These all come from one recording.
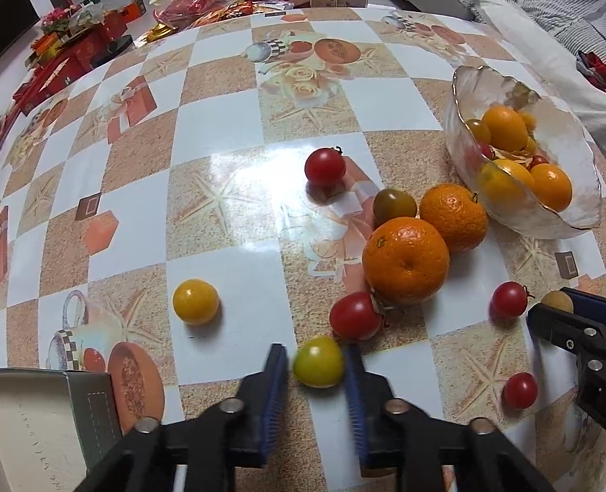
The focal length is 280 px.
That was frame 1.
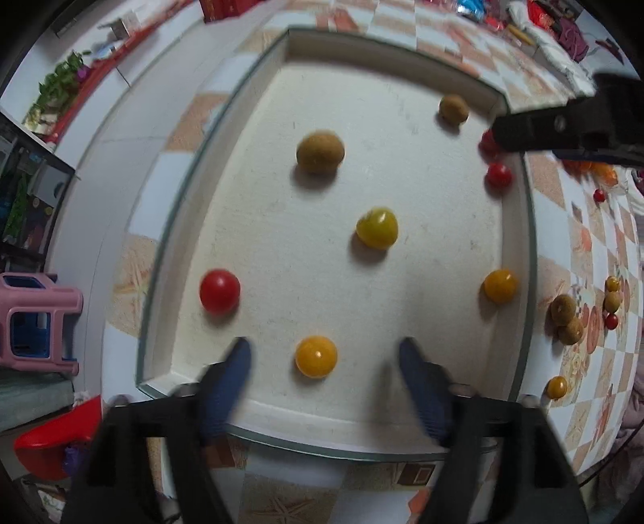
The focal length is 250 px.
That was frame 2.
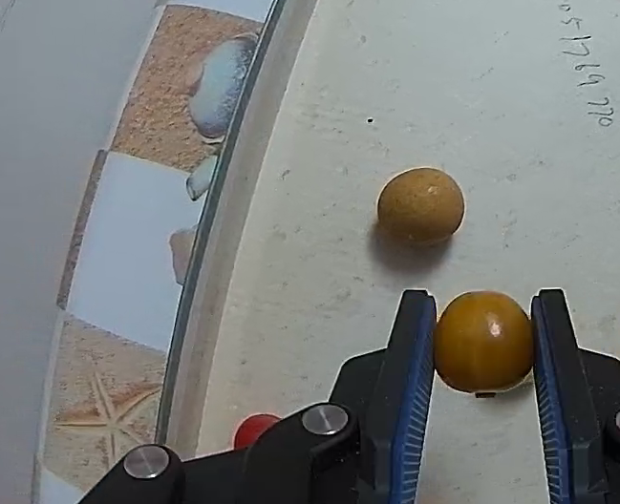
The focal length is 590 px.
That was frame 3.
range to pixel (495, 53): 8.0 inches
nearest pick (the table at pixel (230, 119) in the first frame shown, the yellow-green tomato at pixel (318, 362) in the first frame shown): The yellow-green tomato
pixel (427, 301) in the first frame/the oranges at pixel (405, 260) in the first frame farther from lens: Pixel (427, 301) in the first frame
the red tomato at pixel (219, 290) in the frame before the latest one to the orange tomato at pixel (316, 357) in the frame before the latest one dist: 2.2 inches
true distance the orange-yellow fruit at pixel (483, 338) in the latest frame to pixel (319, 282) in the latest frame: 3.9 inches
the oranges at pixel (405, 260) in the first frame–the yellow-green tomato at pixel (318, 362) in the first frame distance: 2.1 inches
